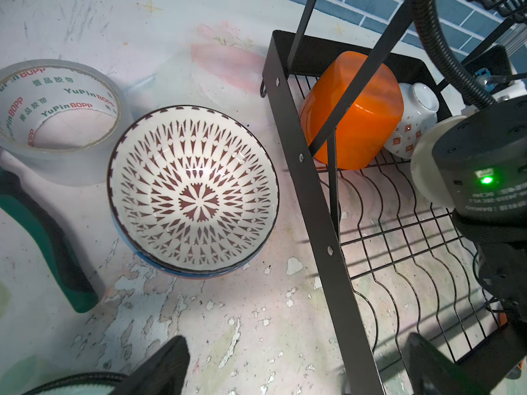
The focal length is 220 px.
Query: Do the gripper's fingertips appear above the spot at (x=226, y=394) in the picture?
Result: Yes.
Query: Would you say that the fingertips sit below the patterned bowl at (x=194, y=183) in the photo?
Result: Yes.
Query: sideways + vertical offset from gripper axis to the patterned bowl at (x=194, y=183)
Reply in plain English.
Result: The in-plane displacement from the gripper axis to the patterned bowl at (x=194, y=183) amounts to 87 millimeters left and 23 millimeters up.
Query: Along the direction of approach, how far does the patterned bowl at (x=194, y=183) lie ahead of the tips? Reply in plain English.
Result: For the fingertips to be even with the patterned bowl at (x=194, y=183), the arm must advance 129 millimeters.
